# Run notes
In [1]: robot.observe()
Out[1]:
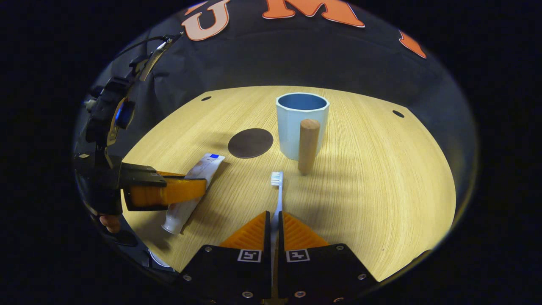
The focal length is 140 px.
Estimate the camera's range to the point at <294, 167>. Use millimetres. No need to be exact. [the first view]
Approx. 204mm
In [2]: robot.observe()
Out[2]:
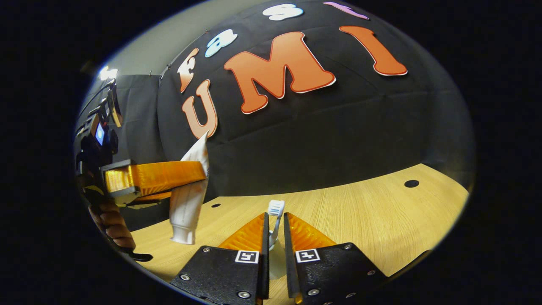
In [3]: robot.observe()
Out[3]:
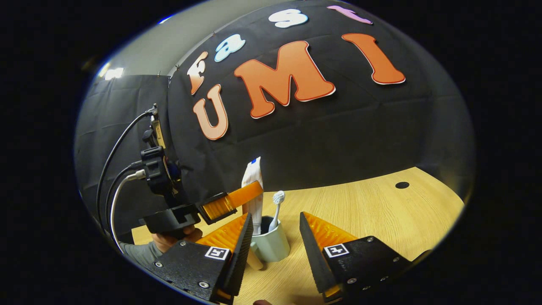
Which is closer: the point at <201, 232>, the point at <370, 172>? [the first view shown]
The point at <201, 232>
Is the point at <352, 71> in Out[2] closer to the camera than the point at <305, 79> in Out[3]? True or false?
True
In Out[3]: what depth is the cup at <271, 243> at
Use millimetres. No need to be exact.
Approx. 200mm
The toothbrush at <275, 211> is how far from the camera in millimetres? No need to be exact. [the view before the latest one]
Approx. 140mm
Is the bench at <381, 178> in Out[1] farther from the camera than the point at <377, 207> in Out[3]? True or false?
False
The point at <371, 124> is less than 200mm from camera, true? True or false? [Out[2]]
False
